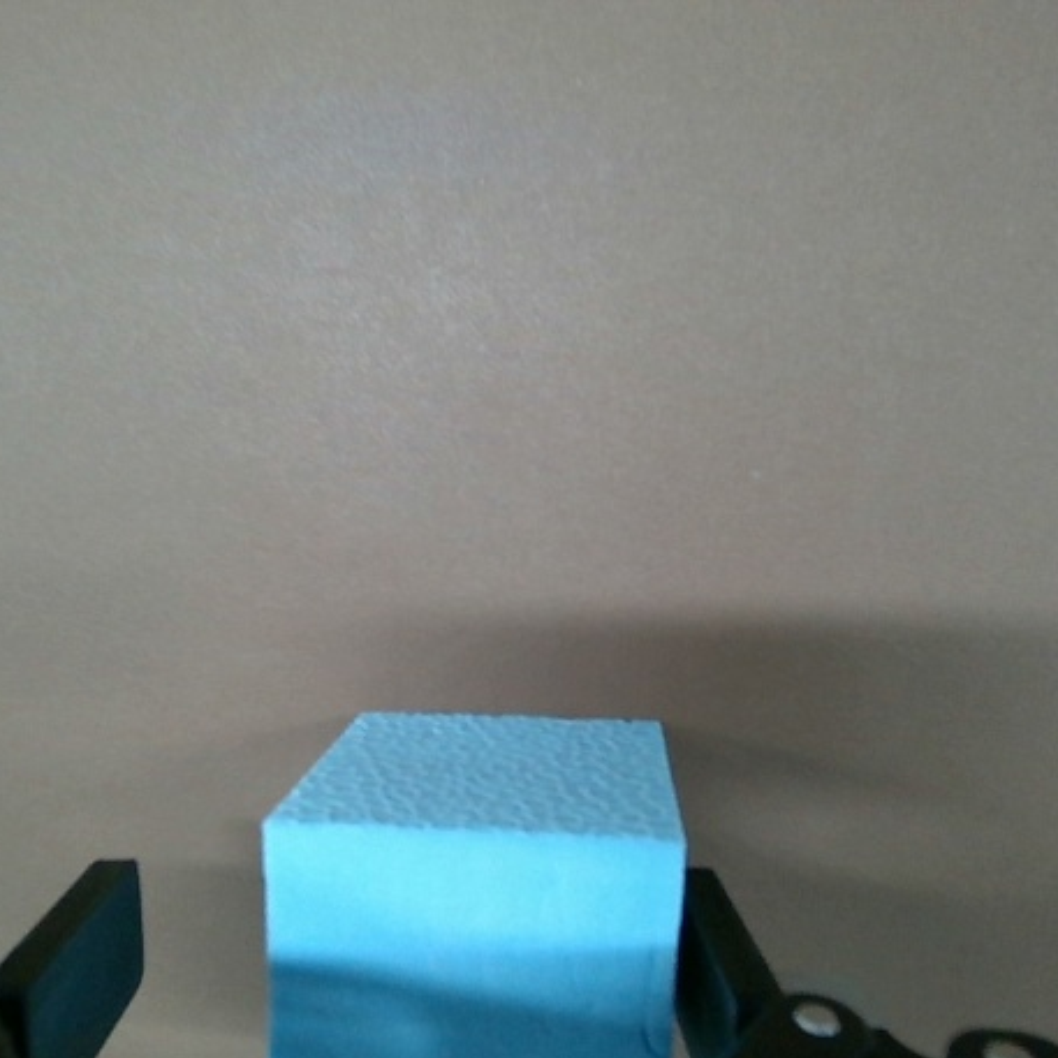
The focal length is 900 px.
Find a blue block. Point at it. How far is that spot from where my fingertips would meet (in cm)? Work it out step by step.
Where the fingertips would meet: at (412, 885), depth ≈ 16.4 cm
Blue block: at (473, 873), depth ≈ 12.3 cm
Forward = object depth − fingertip depth = 12.3 − 16.4 = -4.1 cm
Right of the fingertips ≈ 1.1 cm
Down from the fingertips ≈ -1.6 cm
Total distance = √(forward² + right² + down²) = √((-4.1)² + 1.1² + (-1.6)²) = 4.5 cm
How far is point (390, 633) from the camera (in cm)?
17.7
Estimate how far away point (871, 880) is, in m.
0.168
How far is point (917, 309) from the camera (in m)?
0.157
